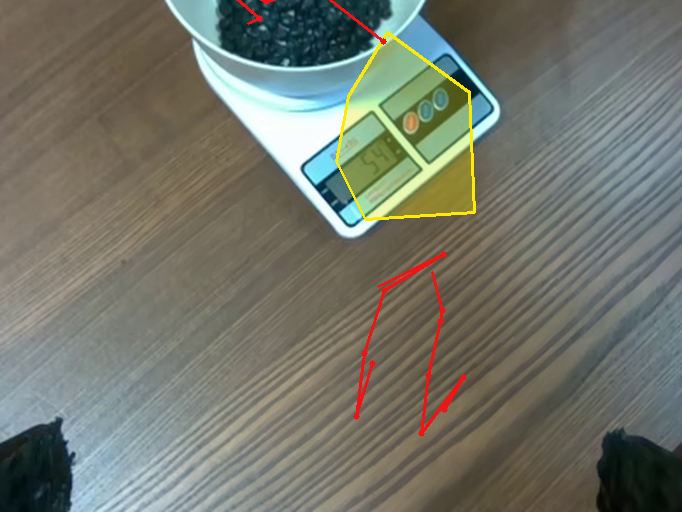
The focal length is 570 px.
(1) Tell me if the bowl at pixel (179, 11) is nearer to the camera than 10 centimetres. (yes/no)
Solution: No.
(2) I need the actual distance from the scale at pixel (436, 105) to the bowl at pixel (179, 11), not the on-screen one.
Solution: Roughly 18.2 centimetres.
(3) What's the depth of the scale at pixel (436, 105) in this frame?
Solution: Roughly 40.5 centimetres.
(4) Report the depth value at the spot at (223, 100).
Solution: Roughly 42.1 centimetres.
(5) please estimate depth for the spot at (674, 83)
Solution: Roughly 43.8 centimetres.
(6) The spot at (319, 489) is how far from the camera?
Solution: Roughly 36.8 centimetres.
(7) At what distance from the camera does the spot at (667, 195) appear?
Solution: Roughly 41.9 centimetres.
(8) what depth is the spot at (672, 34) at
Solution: Roughly 44.7 centimetres.
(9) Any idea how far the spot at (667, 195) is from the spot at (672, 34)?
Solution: Roughly 13.6 centimetres.
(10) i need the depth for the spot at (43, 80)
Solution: Roughly 42.0 centimetres.
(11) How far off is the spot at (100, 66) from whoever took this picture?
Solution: Roughly 42.4 centimetres.
